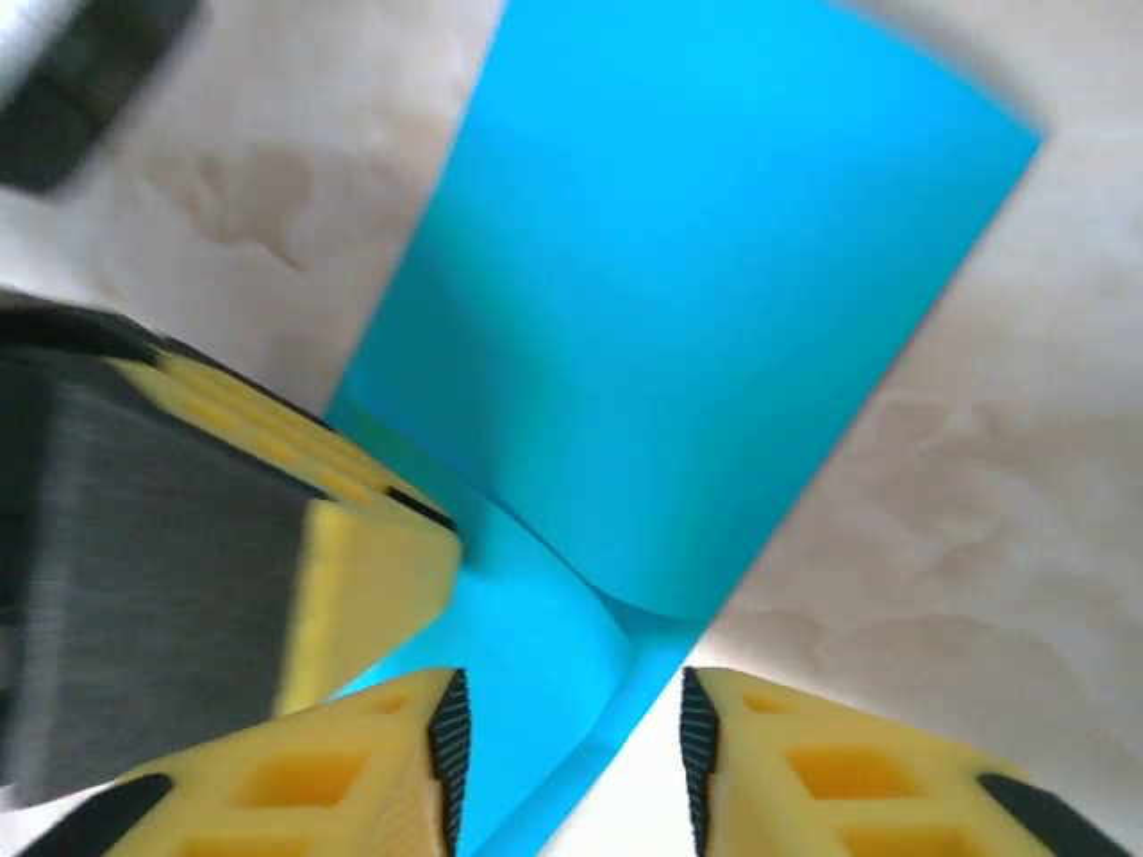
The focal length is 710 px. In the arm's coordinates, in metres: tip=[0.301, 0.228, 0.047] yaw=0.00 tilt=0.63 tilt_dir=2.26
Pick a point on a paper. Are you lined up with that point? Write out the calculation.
Paper: at (700, 215)
Where the gripper would land if it went straight down: (664, 632)
Error right in the picture ≈ 0.008 m
Error up in the picture ≈ 0.076 m
Picture right, in the arm's axes = (cos(yaw), sin(yaw)) = (cos(0.00), sin(0.00)) = (1.000, 0.000)
Picture up, in the arm's axes = (-sin(yaw), cos(yaw)) = (0.000, 1.000)
Move = error right · picture right + error up · picture up = 0.008 · (1.000, 0.000) + 0.076 · (0.000, 1.000) = (0.008, 0.076) m
Goal = tip + move = (0.301, 0.228) + (0.008, 0.076) = (0.309, 0.304) m
Length of the move = √(0.008² + 0.076²) = 0.076 m
Lined up (within 0.02 m)? 0.076 ≥ 0.02, so no
